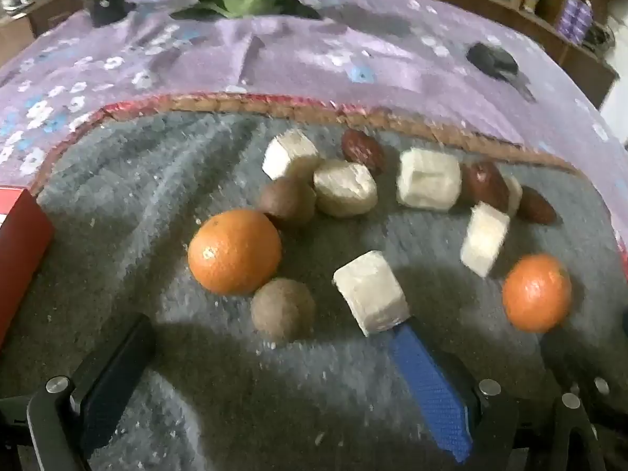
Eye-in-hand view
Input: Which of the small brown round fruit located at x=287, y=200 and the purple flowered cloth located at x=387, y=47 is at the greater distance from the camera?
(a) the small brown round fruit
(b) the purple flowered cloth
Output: (b)
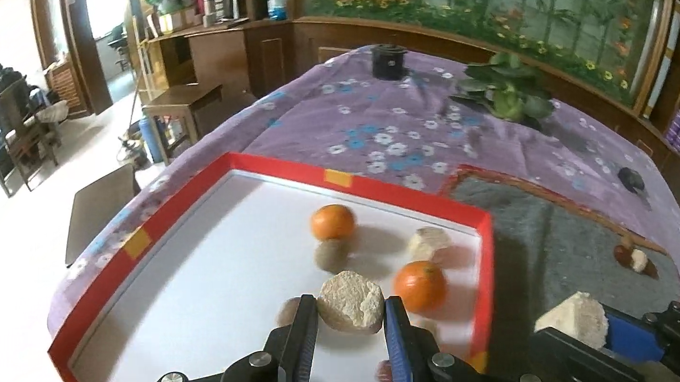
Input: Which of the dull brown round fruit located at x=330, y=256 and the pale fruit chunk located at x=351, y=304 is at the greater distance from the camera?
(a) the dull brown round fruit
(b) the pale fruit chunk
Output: (a)
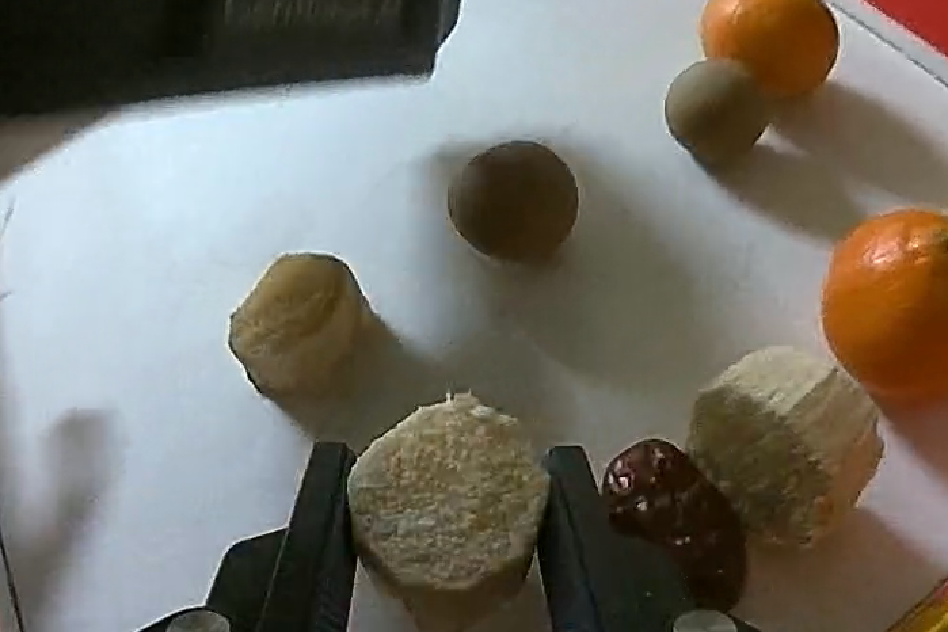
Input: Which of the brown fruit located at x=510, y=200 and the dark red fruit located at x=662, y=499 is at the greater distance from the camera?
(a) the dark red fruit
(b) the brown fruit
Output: (b)
